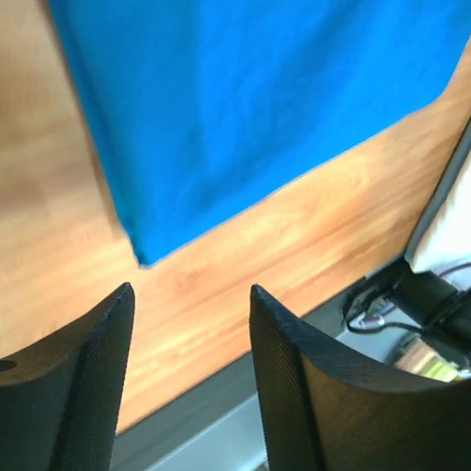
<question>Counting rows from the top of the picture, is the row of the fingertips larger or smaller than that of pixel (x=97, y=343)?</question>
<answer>smaller</answer>
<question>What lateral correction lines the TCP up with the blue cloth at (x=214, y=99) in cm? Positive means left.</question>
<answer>-0.9</answer>
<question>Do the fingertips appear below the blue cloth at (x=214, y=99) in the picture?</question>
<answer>yes</answer>
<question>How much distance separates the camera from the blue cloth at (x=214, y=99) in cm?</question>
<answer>14.8</answer>
